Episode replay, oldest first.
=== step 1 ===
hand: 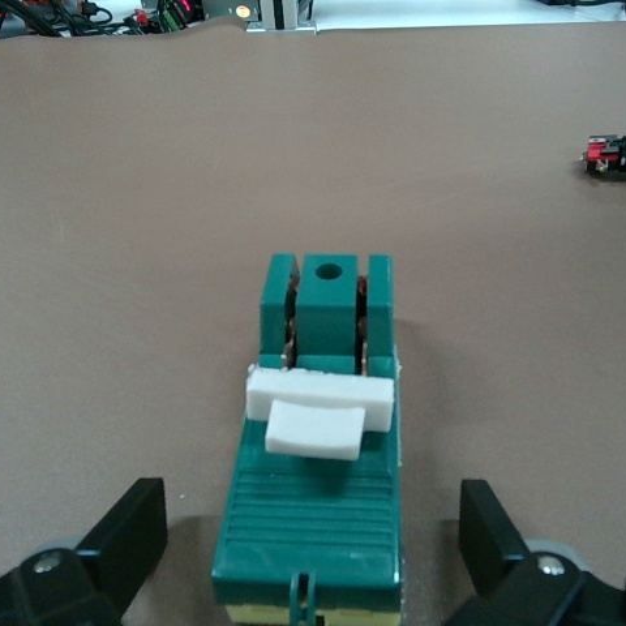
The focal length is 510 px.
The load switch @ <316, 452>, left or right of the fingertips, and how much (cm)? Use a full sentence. I need to move sideways to line up with the load switch @ <316, 452>, and the move is 0.3cm to the right.
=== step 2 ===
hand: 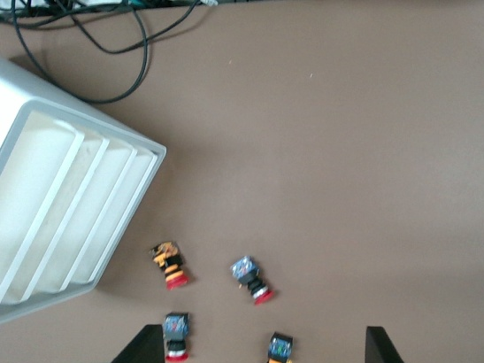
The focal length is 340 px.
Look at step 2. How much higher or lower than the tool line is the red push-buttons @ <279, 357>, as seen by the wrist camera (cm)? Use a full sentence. The gripper's vertical error to the red push-buttons @ <279, 357>, expressed in its own frame, is 19.9cm down.
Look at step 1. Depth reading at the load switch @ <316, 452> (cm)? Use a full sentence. Looking through the camera, the load switch @ <316, 452> is about 11.9cm away.
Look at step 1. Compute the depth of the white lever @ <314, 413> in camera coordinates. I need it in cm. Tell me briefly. The white lever @ <314, 413> sits 12.7cm from the camera.
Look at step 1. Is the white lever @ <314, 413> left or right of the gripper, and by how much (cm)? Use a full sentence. The arm's lateral step to align the jaws with the white lever @ <314, 413> is 0.3cm to the right.
